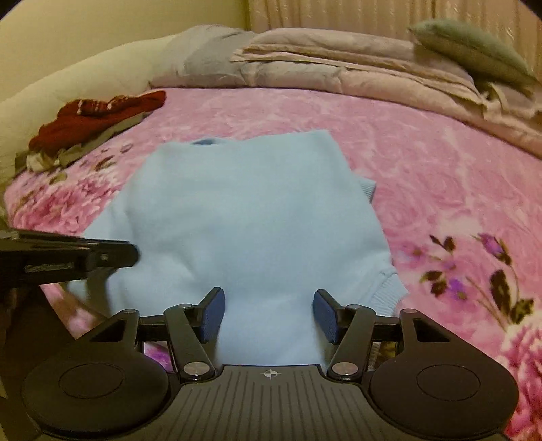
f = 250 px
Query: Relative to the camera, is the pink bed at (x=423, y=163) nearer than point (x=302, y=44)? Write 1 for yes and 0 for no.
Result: 1
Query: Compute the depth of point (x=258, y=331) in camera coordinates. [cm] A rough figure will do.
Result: 14cm
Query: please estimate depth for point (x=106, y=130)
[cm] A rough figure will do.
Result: 50cm
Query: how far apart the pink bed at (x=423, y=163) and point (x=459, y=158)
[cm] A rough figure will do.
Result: 10cm
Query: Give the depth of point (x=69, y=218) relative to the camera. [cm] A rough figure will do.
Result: 28cm
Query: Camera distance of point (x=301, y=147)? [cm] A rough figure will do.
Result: 23cm
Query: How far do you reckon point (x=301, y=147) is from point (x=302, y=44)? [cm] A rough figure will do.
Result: 57cm
